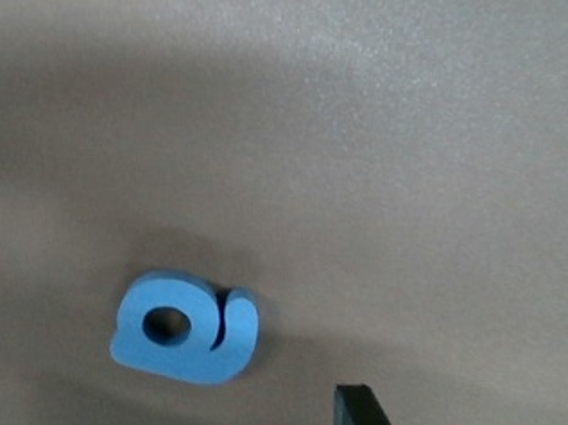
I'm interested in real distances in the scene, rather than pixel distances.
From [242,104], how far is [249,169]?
0.59 inches

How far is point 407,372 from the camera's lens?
0.18m

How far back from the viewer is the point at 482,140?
167 millimetres

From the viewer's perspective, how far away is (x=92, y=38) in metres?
0.15

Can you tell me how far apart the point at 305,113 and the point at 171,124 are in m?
0.03

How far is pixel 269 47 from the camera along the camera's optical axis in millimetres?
156

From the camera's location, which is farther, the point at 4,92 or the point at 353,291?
the point at 353,291

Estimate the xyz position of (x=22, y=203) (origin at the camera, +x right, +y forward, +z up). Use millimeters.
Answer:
(-61, 156, 2)

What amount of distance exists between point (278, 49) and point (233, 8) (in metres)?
0.01

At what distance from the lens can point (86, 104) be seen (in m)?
0.15

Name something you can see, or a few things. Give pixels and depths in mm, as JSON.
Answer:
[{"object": "blue letter", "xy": [189, 329], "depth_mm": 166}]

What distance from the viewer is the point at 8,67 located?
5.86 inches

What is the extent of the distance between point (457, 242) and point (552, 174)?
27 millimetres

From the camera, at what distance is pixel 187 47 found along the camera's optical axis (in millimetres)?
154

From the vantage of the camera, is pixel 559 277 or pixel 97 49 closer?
pixel 97 49

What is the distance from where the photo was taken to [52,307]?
0.532 ft

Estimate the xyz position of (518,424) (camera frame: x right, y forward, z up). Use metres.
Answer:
(0.056, 0.183, -0.051)
